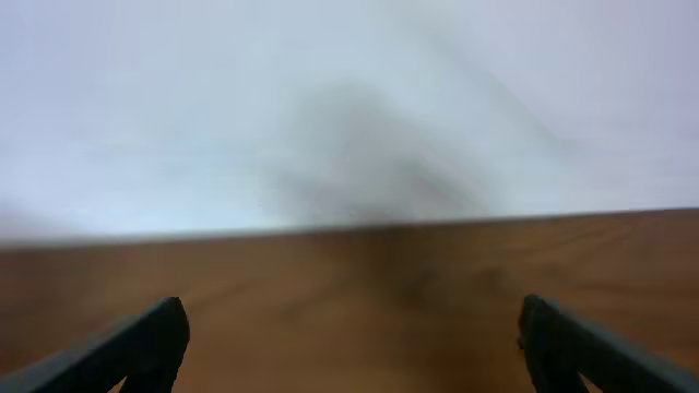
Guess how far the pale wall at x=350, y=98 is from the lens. 30 cm
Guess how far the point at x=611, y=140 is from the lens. 34 cm
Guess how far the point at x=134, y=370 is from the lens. 8 cm
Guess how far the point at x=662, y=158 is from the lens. 37 cm
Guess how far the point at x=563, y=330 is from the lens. 8 cm
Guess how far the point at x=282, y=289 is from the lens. 39 cm
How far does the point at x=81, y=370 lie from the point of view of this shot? 6 cm
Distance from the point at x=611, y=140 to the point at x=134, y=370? 42 cm
